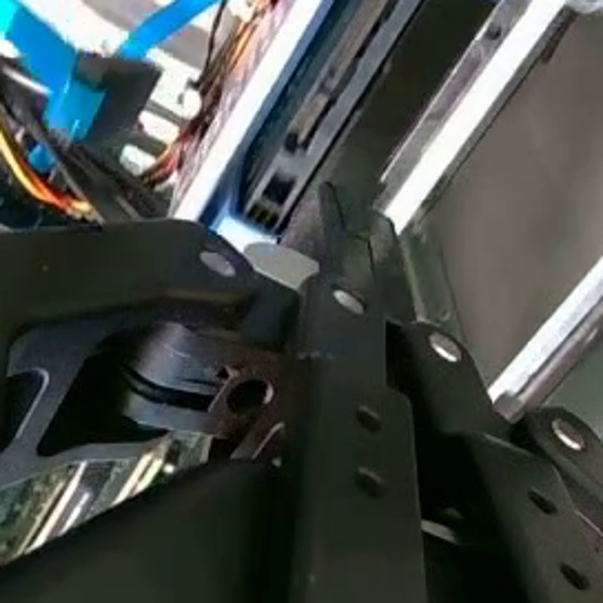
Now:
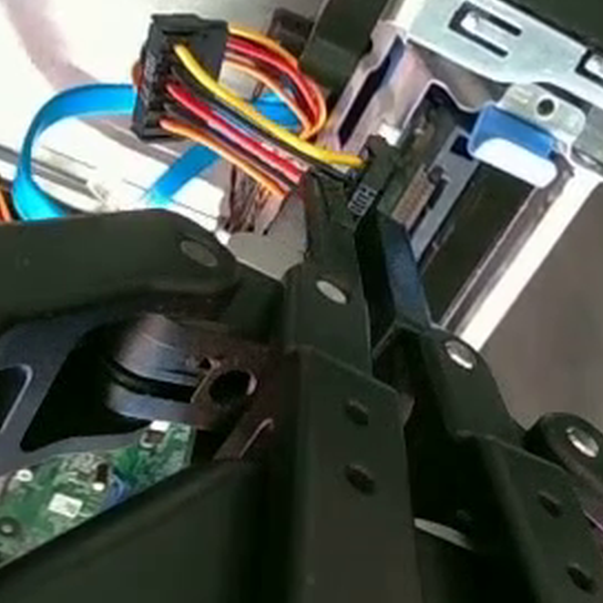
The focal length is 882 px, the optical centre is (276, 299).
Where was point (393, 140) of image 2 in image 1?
out of view
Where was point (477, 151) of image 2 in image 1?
out of view
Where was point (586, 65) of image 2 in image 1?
out of view
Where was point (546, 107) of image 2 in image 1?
out of view
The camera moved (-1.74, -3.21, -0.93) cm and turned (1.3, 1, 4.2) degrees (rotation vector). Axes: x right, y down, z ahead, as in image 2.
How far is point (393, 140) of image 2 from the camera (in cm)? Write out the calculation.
Match in image 1: out of view, so can't triangulate
Estimated depth ≈ 17.7 cm
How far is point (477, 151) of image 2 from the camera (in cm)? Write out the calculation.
Match in image 1: out of view, so can't triangulate
Estimated depth ≈ 16.4 cm
